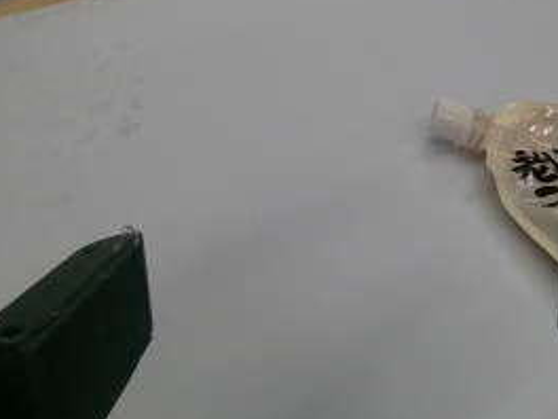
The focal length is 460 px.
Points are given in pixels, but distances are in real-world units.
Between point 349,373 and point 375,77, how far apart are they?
177 mm

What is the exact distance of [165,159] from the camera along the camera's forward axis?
23.7 centimetres

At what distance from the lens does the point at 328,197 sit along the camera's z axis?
0.687ft

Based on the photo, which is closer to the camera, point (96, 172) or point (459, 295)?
point (459, 295)

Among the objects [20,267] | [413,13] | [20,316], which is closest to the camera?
[20,316]

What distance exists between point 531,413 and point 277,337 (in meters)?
0.088

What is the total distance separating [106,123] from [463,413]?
0.226 metres

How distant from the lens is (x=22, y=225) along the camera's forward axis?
217mm

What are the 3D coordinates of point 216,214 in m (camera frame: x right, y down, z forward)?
(-0.028, 0.003, 0.210)

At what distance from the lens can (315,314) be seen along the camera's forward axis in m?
0.172

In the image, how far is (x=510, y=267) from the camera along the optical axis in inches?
6.92

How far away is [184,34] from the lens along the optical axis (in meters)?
0.319

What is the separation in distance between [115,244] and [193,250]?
0.357 ft

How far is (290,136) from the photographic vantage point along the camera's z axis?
240 millimetres

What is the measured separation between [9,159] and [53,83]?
6.9 cm

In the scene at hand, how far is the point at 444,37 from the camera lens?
0.289 metres

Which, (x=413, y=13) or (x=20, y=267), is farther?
(x=413, y=13)

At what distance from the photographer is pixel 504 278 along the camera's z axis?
0.173 meters

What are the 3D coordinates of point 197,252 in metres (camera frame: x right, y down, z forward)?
(-0.034, 0.019, 0.196)

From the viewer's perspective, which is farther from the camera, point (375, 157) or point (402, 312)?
point (375, 157)

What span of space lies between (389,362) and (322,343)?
0.081ft

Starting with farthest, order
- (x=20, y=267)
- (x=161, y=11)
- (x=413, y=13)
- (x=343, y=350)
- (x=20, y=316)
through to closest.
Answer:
(x=161, y=11), (x=413, y=13), (x=20, y=267), (x=343, y=350), (x=20, y=316)

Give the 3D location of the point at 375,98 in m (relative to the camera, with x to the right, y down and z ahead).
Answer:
(0.054, -0.062, 0.255)
